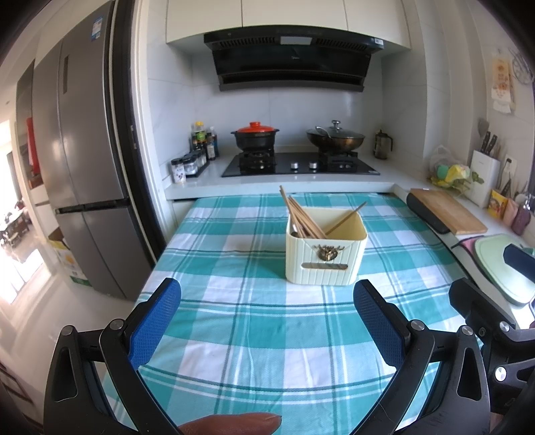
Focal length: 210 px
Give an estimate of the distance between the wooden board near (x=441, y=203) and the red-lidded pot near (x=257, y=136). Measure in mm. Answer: A string stretched from the wooden board near (x=441, y=203) to the red-lidded pot near (x=257, y=136) would measure 862 millimetres.
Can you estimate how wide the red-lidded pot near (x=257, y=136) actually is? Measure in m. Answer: The red-lidded pot near (x=257, y=136) has a width of 0.200 metres.
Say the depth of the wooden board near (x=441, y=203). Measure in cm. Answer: The wooden board near (x=441, y=203) has a depth from the camera of 56.2 centimetres.
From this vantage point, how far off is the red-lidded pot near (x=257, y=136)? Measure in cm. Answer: The camera is separated from the red-lidded pot near (x=257, y=136) by 94.2 centimetres.
